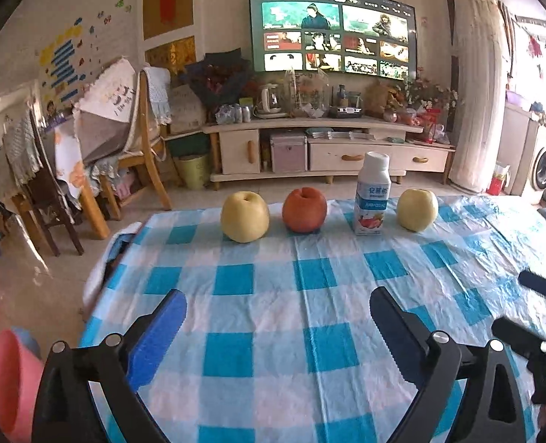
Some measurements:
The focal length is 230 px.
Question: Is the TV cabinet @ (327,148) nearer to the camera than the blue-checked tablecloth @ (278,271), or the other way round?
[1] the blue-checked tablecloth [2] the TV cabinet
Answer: [1]

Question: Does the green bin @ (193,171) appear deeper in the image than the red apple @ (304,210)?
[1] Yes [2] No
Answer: [1]

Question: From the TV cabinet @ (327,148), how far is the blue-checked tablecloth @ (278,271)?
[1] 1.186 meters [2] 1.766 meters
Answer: [1]

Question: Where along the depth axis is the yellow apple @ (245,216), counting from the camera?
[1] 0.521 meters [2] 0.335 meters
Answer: [2]

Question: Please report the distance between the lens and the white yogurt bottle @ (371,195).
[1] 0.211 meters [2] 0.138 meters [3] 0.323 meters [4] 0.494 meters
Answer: [3]

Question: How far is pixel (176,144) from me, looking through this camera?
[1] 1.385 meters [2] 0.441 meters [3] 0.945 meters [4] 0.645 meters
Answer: [1]

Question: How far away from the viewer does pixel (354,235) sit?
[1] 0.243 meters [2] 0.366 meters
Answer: [2]

